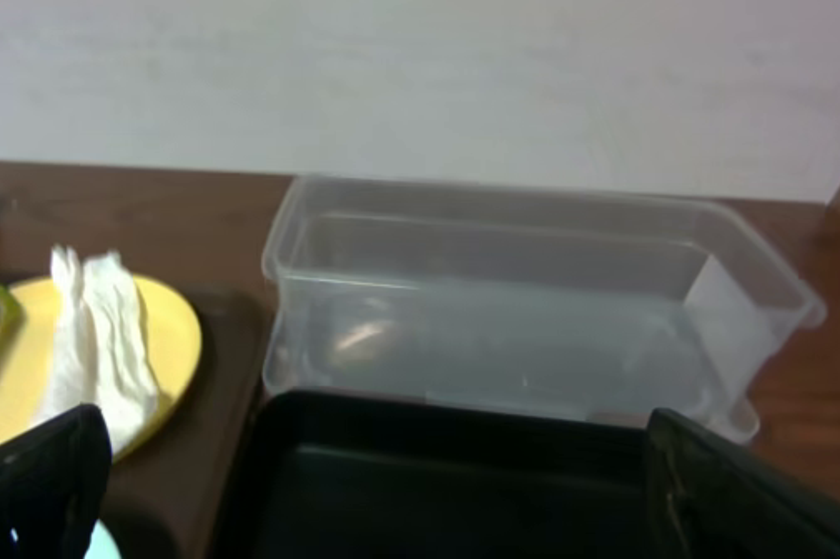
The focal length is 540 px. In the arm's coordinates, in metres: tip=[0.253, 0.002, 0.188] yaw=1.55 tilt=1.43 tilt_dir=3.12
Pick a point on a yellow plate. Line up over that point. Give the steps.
Yellow plate: at (0, 416)
Where the gripper would land: below the image
Offset right in the image ≈ -0.224 m
Offset up in the image ≈ 0.159 m
Image right, in the arm's axes = (cos(yaw), sin(yaw)) = (cos(1.55), sin(1.55)) = (0.021, 1.000)
Image up, in the arm's axes = (-sin(yaw), cos(yaw)) = (-1.000, 0.021)
Move = offset right × image right + offset up × image up = -0.224 × (0.021, 1.000) + 0.159 × (-1.000, 0.021) = (-0.164, -0.221) m
Goal = tip + move = (0.253, 0.002) + (-0.164, -0.221) = (0.089, -0.219) m
Length of the move = √((-0.164)² + (-0.221)²) = 0.275 m
Already lined up (within 0.02 m)? 0.275 ≥ 0.02, so no
